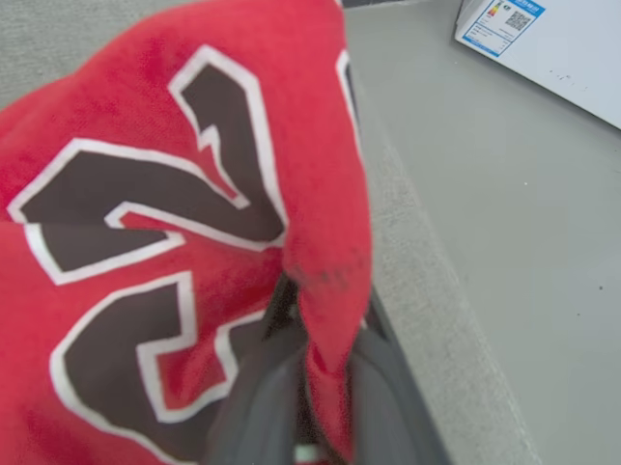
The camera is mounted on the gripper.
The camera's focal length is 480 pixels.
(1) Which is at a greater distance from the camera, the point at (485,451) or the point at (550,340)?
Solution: point at (550,340)
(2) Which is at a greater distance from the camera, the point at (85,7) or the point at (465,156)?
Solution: point at (465,156)
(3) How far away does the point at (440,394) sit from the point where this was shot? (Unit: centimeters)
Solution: 19.1
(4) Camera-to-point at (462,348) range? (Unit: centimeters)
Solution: 20.2
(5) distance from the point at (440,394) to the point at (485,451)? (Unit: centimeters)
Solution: 2.8
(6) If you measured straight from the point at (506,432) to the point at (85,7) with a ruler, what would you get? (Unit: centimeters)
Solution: 24.9
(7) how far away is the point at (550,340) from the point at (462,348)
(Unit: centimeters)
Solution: 45.3
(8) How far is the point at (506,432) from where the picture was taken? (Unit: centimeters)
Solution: 19.1
